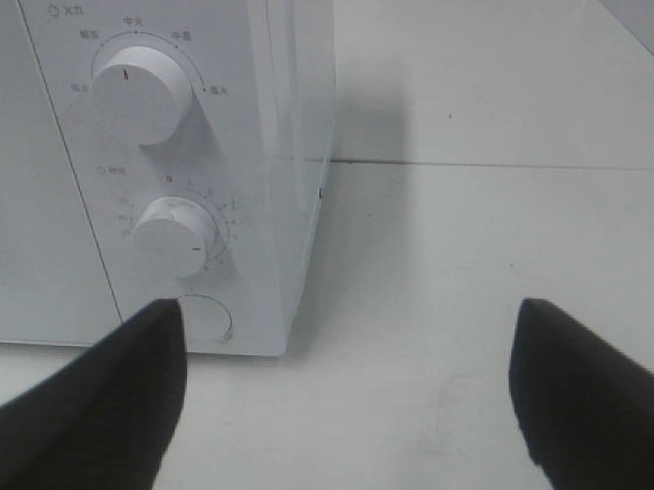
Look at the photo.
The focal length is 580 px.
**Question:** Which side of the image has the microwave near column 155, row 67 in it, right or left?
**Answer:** left

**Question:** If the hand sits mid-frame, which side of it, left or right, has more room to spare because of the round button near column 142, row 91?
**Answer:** right

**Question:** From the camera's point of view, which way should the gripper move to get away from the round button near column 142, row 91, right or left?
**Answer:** right

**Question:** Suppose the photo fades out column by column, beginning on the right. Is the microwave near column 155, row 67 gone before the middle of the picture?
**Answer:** no

